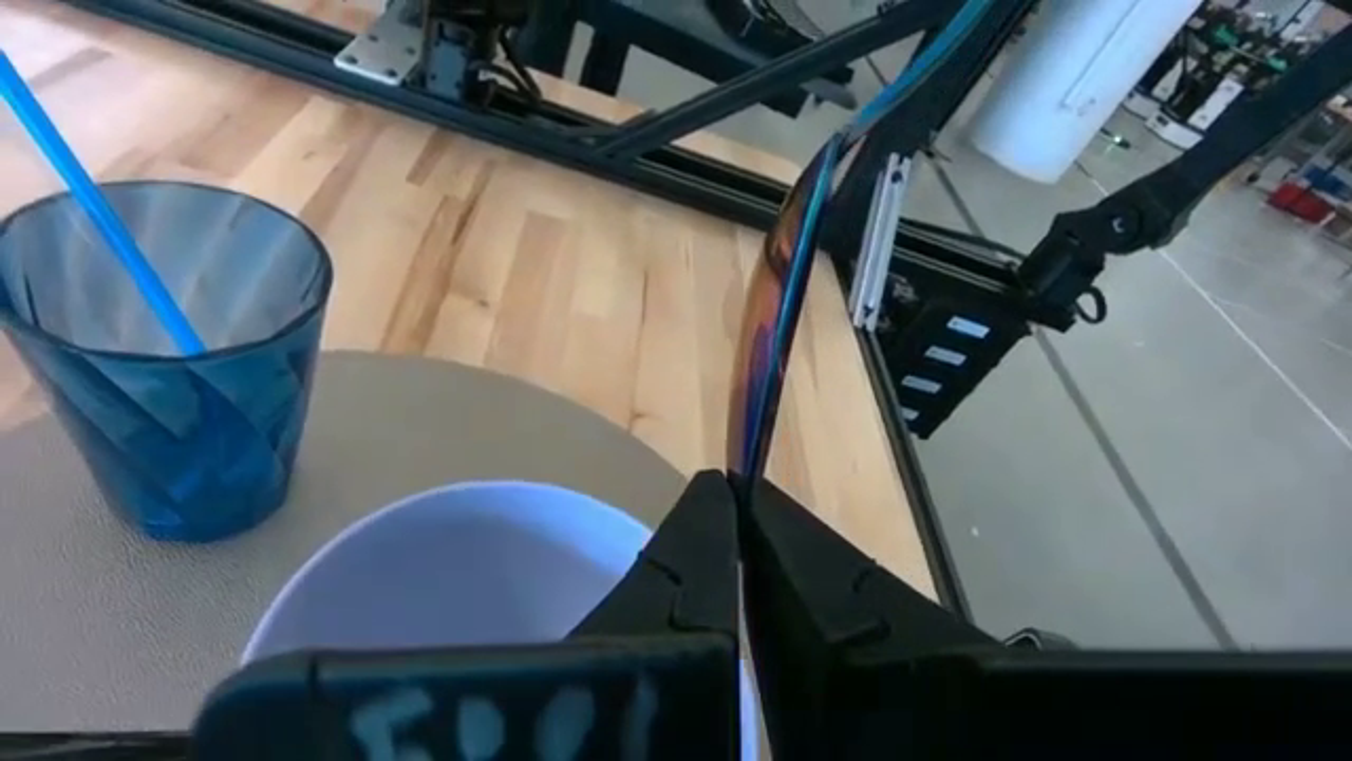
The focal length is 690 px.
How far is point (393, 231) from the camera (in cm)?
43.8
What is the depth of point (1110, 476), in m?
2.100
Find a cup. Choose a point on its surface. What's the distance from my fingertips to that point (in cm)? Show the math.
Where the fingertips would meet: pixel (745, 506), depth ≈ 11.0 cm
Cup: pixel (184, 423), depth ≈ 21.2 cm
Forward = object depth - fingertip depth = 21.2 - 11.0 = 10.2 cm
Right of the fingertips ≈ -16.6 cm
Down from the fingertips ≈ -0.7 cm
Straight-line distance = sqrt(forward^2 + right^2 + down^2) = sqrt(10.2^2 + (-16.6)^2 + (-0.7)^2) = 19.5 cm
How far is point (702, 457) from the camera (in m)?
0.396
